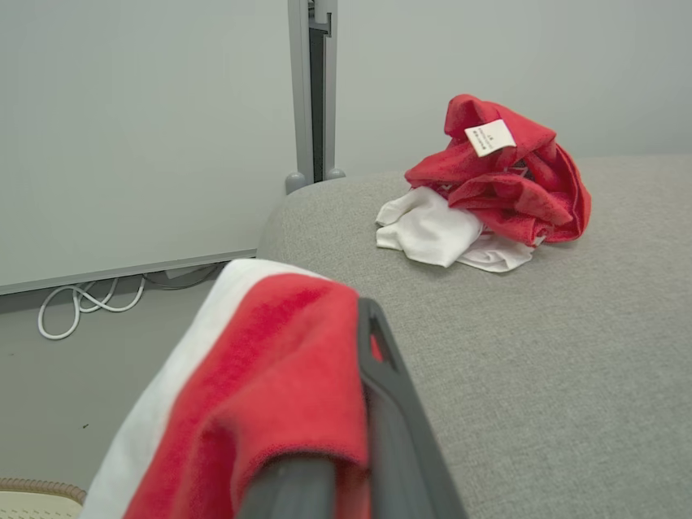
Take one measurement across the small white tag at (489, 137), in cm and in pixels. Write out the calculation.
Actual span ≈ 2.9 cm
Edge pixels: (471, 143), (509, 131)
Apparent span = √((509 − 471)² + (143 − 131)²) = 40 px
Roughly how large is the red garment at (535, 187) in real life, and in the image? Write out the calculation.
Actual span ≈ 13.0 cm
Edge pixels: (450, 141), (588, 216)
Apparent span = √((588 − 450)² + (216 − 141)²) = 157 px
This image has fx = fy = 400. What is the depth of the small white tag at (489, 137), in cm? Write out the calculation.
Distance = focal length × actual span ÷ apparent span = 400 × 2.9 ÷ 40 = 29.0 cm
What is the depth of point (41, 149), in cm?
60.4
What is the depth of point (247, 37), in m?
0.595
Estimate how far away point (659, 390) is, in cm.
24.2
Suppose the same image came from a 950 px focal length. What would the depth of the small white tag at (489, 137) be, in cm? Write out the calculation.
Distance = focal length × actual span ÷ apparent span = 950 × 2.9 ÷ 40 = 68.9 cm
